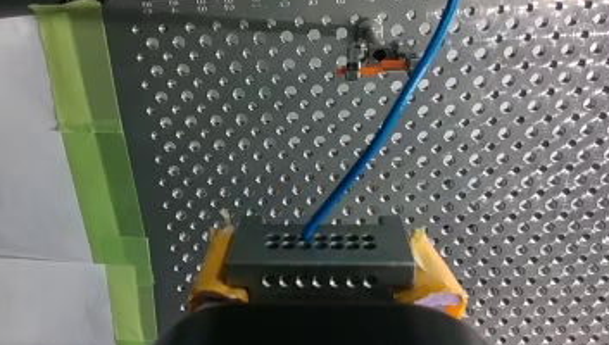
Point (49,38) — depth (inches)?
15.4 in

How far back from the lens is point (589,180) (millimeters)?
401 mm

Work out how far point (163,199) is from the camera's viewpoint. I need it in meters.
0.431 m

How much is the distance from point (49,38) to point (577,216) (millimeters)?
429 mm

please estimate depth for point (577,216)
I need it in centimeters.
41.2 cm

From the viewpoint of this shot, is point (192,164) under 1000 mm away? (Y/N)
Y

